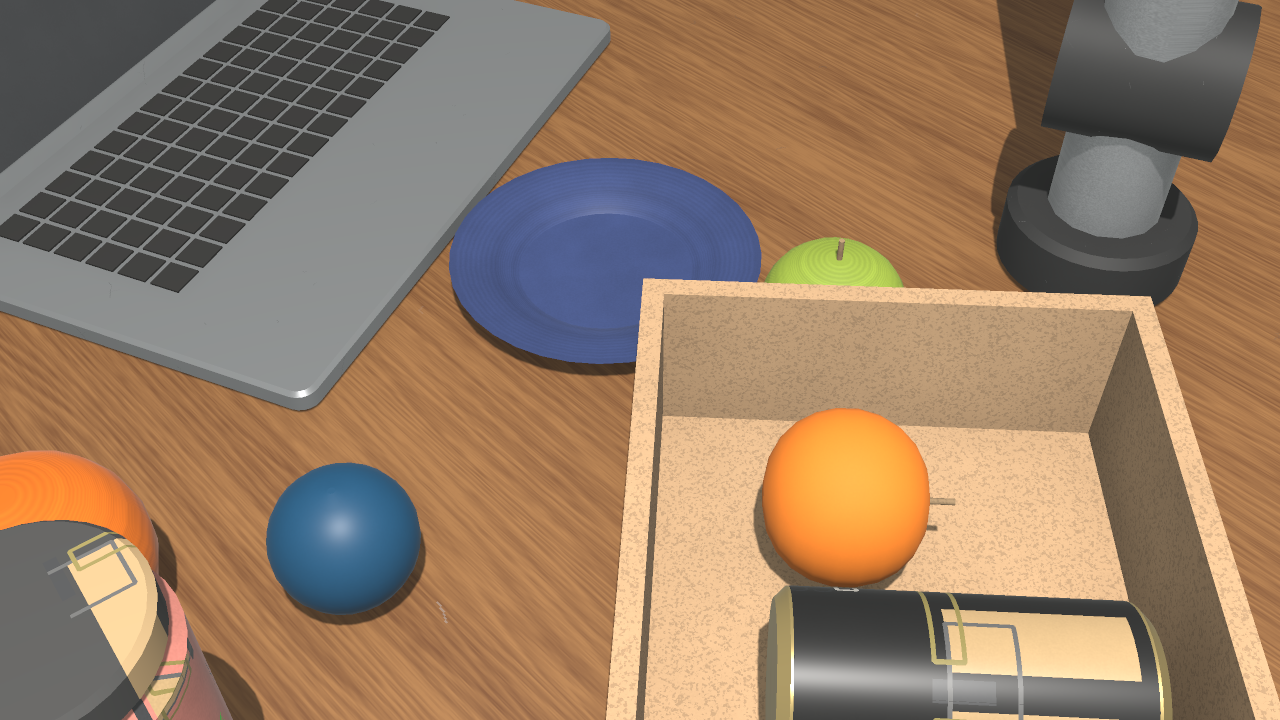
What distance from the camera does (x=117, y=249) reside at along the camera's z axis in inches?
24.77

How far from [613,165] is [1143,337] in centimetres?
28.7

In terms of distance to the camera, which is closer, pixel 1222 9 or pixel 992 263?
pixel 1222 9

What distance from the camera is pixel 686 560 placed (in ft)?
1.679

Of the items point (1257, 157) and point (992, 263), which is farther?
point (1257, 157)

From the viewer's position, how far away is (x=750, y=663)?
0.479 m

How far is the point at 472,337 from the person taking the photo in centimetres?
60.4

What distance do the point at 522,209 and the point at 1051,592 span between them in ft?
1.025

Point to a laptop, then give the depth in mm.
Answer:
[257, 167], 675 mm

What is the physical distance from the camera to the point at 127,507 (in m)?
0.463

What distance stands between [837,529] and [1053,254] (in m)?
0.212

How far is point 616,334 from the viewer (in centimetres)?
59.2

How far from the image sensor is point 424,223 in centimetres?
64.3

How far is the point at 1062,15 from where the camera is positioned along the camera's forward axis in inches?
31.46

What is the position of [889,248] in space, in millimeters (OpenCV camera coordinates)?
(124, -55, 647)

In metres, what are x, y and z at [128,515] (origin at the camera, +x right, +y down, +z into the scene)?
(-0.181, 0.055, 0.461)

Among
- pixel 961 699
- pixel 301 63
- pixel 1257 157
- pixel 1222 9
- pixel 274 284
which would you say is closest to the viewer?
pixel 961 699
